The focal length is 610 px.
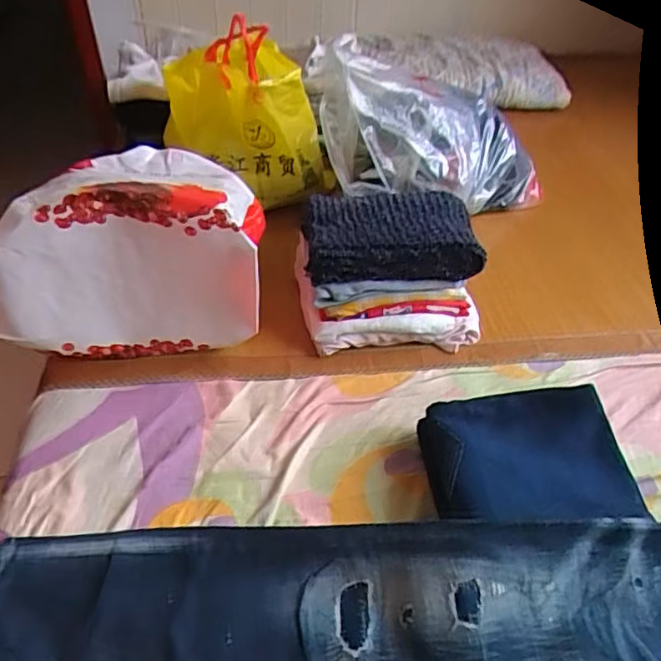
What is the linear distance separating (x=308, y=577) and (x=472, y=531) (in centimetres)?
19.8

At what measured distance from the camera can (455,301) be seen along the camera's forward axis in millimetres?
1025

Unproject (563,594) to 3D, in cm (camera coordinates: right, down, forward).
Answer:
(26.4, 29.9, 68.6)

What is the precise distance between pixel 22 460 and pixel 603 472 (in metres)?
0.77

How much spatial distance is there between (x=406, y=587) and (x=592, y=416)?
34.0 centimetres

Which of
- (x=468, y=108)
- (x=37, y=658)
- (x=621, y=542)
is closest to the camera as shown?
(x=37, y=658)

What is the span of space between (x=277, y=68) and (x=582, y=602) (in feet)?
3.52

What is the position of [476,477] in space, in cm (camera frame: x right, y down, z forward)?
(18.6, 18.7, 77.0)

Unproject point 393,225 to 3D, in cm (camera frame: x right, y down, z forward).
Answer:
(10.4, -17.3, 99.9)

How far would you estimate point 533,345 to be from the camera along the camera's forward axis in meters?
1.01

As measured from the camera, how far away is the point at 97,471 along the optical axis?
811mm

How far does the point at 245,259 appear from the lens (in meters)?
0.89

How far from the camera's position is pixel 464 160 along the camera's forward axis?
110.9 centimetres

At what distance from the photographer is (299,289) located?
1.12 m

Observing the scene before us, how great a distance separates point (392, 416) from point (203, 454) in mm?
283

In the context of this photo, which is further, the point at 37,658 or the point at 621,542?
the point at 621,542

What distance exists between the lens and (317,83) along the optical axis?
1.44m

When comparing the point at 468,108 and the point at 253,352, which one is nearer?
the point at 253,352

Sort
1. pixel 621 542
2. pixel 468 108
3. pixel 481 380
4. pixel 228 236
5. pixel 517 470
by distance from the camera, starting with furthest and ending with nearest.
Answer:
pixel 468 108 > pixel 481 380 > pixel 228 236 > pixel 517 470 > pixel 621 542

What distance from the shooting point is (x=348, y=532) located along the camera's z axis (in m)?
0.71

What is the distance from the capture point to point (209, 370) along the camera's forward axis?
96.4 cm

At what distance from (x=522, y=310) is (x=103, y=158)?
79.6cm

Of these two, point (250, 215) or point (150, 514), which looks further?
point (250, 215)
